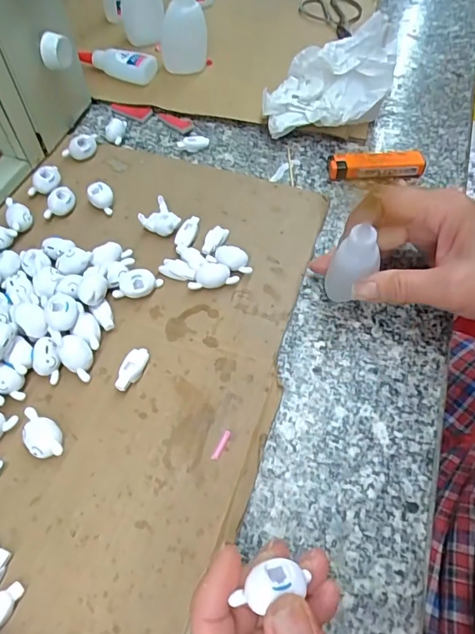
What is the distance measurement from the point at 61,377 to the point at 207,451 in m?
0.103

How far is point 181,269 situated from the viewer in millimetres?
321

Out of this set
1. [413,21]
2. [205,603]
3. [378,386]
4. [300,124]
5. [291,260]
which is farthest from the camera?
[413,21]

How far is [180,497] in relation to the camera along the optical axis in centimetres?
24.5

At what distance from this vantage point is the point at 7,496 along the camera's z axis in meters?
0.245

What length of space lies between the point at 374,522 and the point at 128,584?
0.130 m

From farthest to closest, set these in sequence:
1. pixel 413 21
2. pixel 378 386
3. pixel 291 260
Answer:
pixel 413 21 > pixel 291 260 > pixel 378 386

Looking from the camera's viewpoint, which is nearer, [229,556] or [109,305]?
[229,556]

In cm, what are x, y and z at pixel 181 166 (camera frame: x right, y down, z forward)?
(-4.9, -13.2, 39.6)

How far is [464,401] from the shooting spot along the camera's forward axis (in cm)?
39.0

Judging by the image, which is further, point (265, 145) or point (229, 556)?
point (265, 145)

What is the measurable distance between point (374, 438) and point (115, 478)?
15.0 cm

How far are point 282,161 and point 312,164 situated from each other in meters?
0.027

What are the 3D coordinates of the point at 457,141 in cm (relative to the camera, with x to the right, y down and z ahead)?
(20.4, -16.2, 41.8)

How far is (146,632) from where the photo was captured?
8.33 inches

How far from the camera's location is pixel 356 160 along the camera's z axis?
15.15 inches

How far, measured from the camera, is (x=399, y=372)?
0.289 meters

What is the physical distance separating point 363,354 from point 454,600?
0.492ft

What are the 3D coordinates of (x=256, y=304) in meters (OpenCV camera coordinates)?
(0.013, -0.009, 0.313)

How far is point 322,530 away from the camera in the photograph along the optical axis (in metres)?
0.239

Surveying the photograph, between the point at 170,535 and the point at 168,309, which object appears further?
the point at 168,309

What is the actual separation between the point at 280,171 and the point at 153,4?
0.764 ft

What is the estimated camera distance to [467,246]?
10.56 inches
